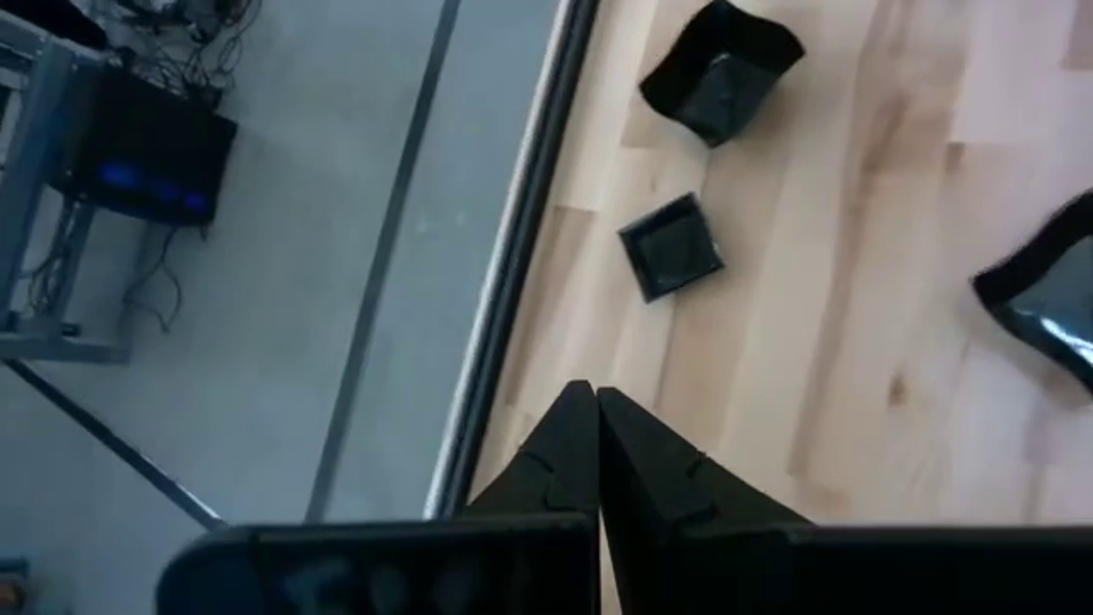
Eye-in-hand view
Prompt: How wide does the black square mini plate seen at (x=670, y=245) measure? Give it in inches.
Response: ~2.3 in.

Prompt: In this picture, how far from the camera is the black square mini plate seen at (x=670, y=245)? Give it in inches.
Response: ~15.7 in.

